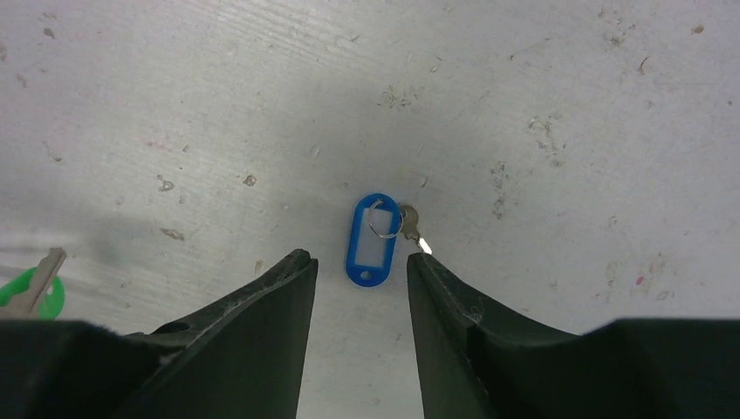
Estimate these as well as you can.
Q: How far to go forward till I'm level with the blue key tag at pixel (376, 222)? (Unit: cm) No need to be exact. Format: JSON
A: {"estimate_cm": 3}
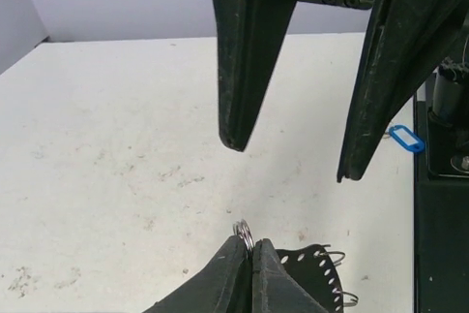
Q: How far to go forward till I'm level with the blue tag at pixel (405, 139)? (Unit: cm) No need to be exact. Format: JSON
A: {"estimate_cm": 26}
